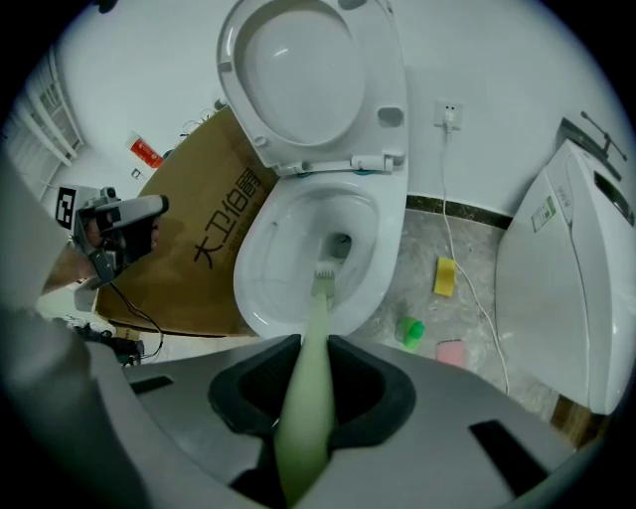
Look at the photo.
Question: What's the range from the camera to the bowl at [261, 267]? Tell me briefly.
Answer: The camera is 38.1 cm from the bowl at [261, 267].

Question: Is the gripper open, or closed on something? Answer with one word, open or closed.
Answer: Closed

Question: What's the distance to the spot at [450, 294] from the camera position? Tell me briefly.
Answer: Somewhere near 43.4 cm.

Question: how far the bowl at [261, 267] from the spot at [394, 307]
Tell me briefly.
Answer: I get 47.6 cm.

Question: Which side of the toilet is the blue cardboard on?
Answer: The cardboard is brown, not blue, and it is on the left side of the toilet.

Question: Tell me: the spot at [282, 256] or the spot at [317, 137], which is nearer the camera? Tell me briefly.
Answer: The spot at [317, 137], it seems.

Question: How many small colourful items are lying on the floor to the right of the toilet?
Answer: There are three small colourful items on the floor there.

